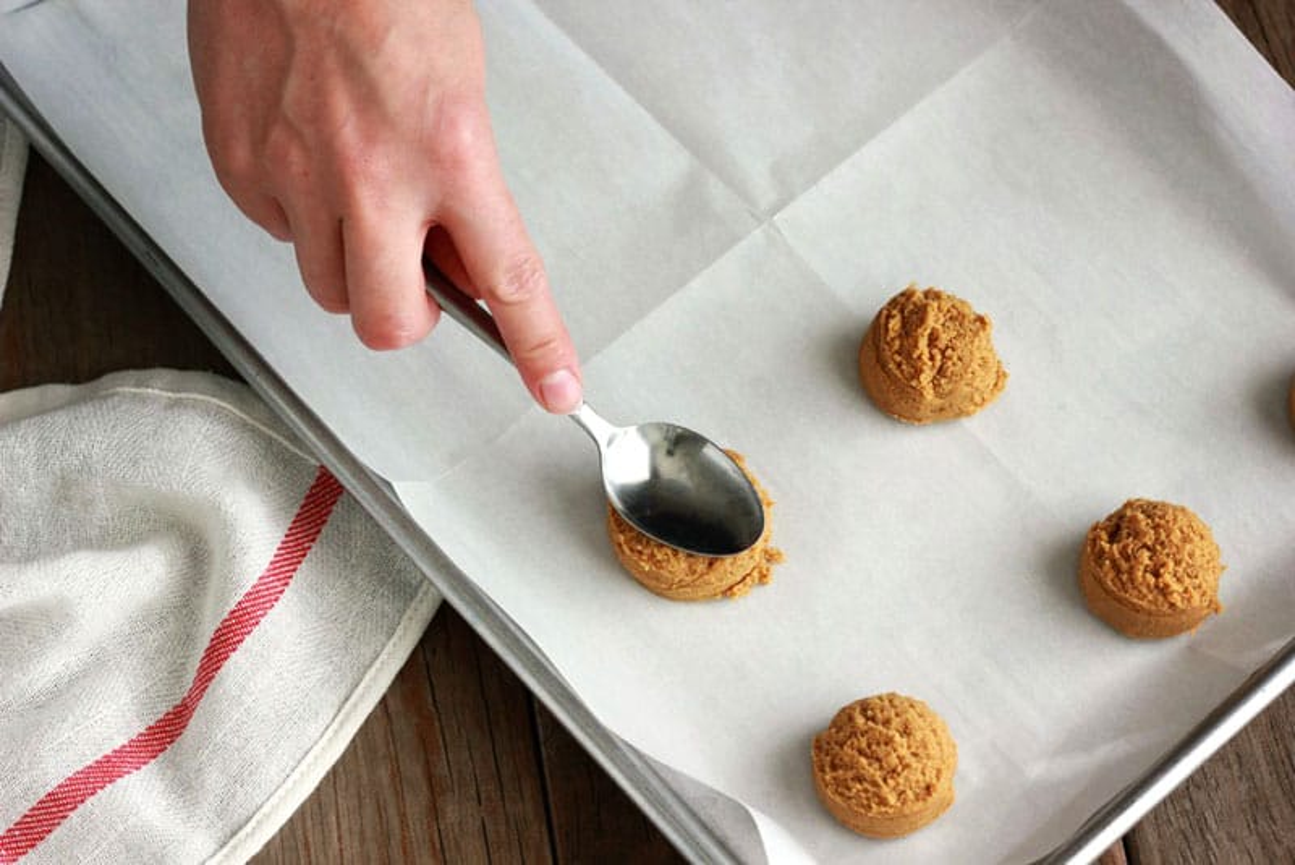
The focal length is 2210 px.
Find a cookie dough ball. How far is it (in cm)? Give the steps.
Position in the image: (692, 566)
Edges: (617, 558), (781, 558)
Apparent size = 781 - 617 = 164 px
Physical size ≈ 4.8 cm
Depth = focal length * physical size / apparent size = 2210 * 4.8 / 164 = 64.7 cm
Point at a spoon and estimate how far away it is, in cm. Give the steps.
Position in the image: (648, 464)
Edges: (424, 269), (748, 545)
Apparent size = sqrt((748 - 424)^2 + (545 - 269)^2) = 426 px
Physical size ≈ 12.6 cm
Depth = focal length * physical size / apparent size = 2210 * 12.6 / 426 = 65.4 cm
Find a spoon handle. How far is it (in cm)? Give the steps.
Position in the image: (496, 340)
Edges: (423, 271), (609, 441)
Apparent size = sqrt((609 - 423)^2 + (441 - 271)^2) = 252 px
Physical size ≈ 6.9 cm
Depth = focal length * physical size / apparent size = 2210 * 6.9 / 252 = 60.5 cm
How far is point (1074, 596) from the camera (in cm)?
65.4
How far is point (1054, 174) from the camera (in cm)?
71.0
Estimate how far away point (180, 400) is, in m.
0.688
